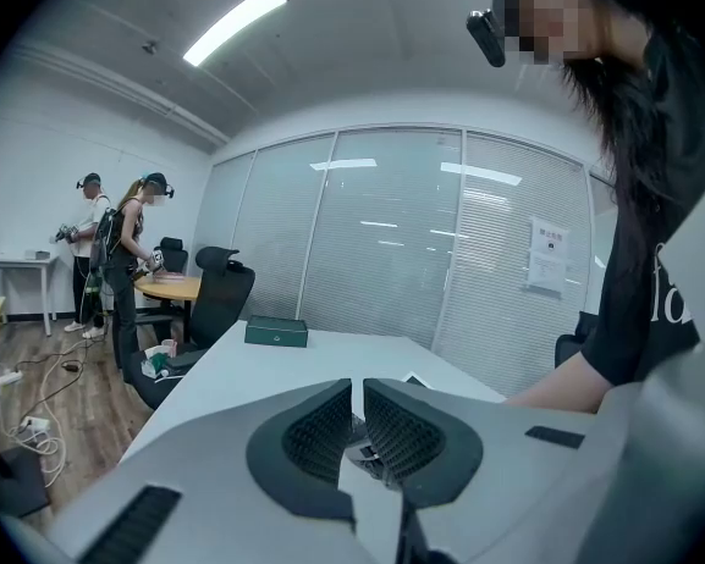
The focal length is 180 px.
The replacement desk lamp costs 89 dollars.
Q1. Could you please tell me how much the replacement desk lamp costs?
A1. The replacement desk lamp costs 89 dollars.

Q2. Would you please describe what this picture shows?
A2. A gripper is held over a white table in an office-like room with glass partitions, with one person close by on the right and two people wearing headgear standing in the background on the left.

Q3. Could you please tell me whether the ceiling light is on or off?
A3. It is on.

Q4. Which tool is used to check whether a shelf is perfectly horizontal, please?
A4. A spirit level.

Q5. the green box at <276, 332> or the table at <255, 376> nearer to camera
A5. the table

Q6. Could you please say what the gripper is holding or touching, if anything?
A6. A small greyish item can be seen between the jaws, but it isn't clear whether they are touching it.

